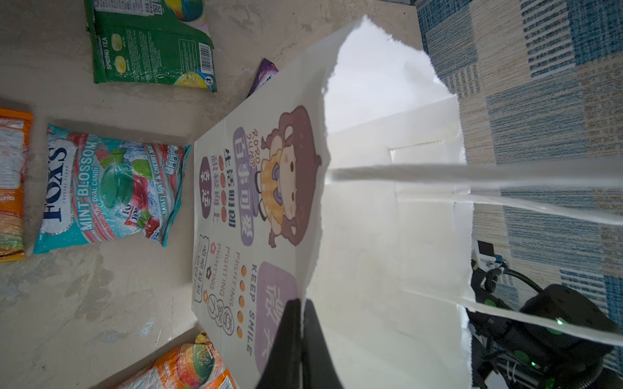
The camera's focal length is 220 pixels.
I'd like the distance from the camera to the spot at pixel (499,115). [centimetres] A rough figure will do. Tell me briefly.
Measured from the camera, the spot at pixel (499,115) is 53 cm away.

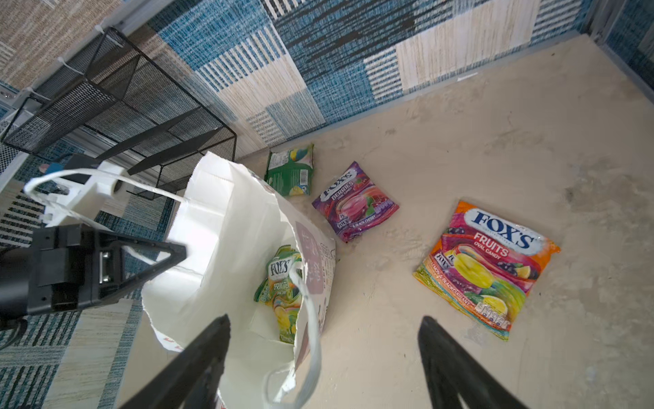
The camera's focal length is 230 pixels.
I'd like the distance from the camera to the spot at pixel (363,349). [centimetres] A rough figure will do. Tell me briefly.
Measured from the camera, the spot at pixel (363,349) is 37 cm away.

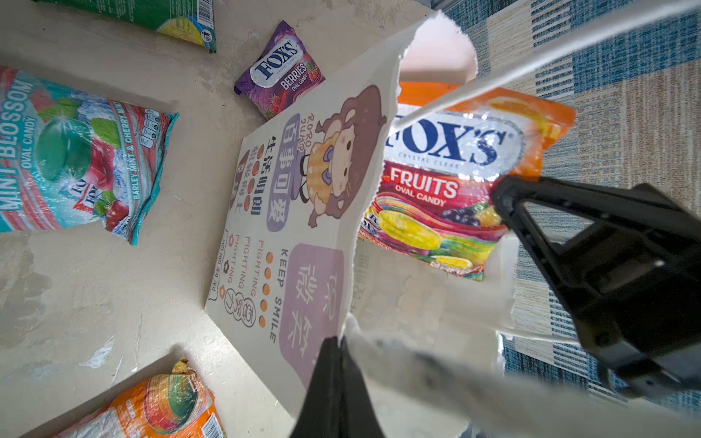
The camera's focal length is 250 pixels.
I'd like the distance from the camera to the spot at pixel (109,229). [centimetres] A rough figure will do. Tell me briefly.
Measured from the camera, the spot at pixel (109,229) is 23 cm away.

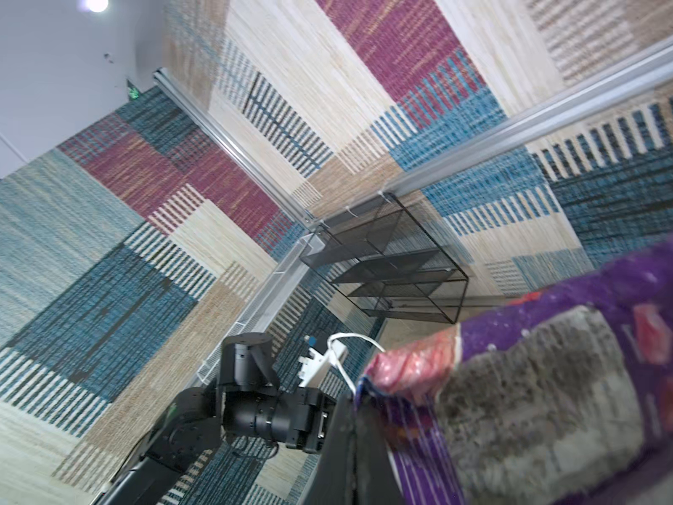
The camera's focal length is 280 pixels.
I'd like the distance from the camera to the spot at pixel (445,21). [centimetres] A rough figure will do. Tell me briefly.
Measured from the camera, the spot at pixel (445,21) is 36 cm away.

